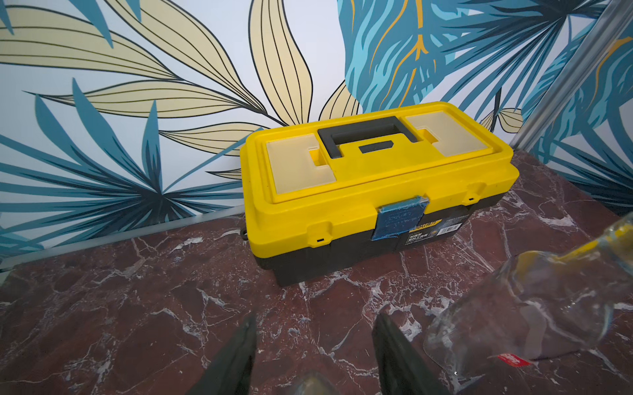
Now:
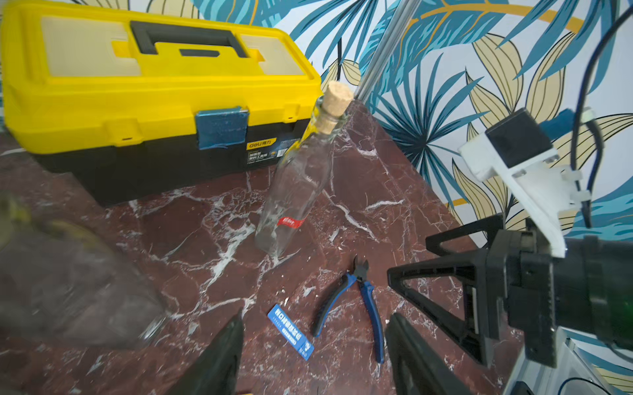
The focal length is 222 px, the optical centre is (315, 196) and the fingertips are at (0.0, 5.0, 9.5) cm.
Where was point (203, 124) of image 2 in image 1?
[383, 219]
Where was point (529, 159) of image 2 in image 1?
out of view
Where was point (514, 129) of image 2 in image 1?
out of view
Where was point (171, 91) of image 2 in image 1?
[362, 193]
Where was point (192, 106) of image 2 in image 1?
[374, 202]
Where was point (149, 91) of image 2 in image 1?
[346, 196]
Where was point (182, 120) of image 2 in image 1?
[367, 218]
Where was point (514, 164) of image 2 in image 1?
out of view
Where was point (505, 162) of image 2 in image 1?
out of view
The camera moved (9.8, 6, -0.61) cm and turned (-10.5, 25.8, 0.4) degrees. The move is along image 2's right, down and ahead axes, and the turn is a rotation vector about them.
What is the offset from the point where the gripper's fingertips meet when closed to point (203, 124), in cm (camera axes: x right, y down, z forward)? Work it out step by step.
Same point in image 1: (383, 219)
Lens distortion: small
Corrected for the turn = (383, 219) rotated by (10.5, -25.8, -0.4) degrees = (280, 177)
Disparity in x = 280 - 203 = 77 px
Pixels from centre = 280 - 315 = -35 px
Depth = (focal length * move right - pixels from centre * move ahead) / disparity = (222 * 9.8 - (-35) * (-0.61)) / 77 = (2175.6 - 21.35) / 77 = 2154.25 / 77 = 28.0 cm
Right of the camera ~ -14.2 cm
Down from the camera ~ -8.6 cm
Offset = (right, down, depth) - fingertips = (-14.2, -8.6, 28.0) - (0.0, 5.0, 9.5) = (-14.2, -13.6, 18.5) cm
Between the fingers? no
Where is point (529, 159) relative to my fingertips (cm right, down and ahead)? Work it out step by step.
Same point in image 1: out of view, so can't triangulate
Depth ~ 14.8 cm
Right of the camera ~ 14.3 cm
Down from the camera ~ -2.3 cm
Offset = (right, down, depth) - fingertips = (14.3, -2.3, 14.8) - (0.0, 5.0, 9.5) = (14.3, -7.3, 5.3) cm
Between the fingers? no
